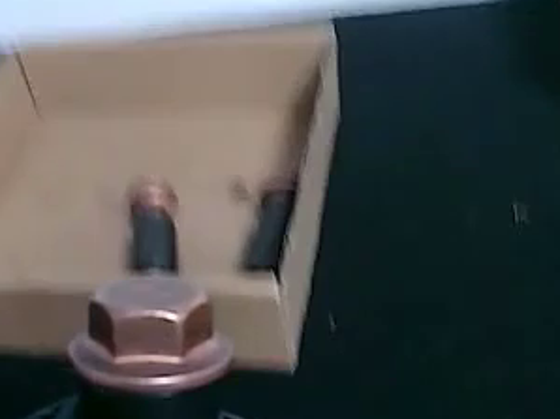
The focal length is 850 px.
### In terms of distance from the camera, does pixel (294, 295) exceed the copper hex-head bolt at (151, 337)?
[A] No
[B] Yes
B

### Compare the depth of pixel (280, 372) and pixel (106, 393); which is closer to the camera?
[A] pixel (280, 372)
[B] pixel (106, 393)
B

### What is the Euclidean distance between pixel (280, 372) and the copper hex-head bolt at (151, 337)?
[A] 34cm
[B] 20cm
B

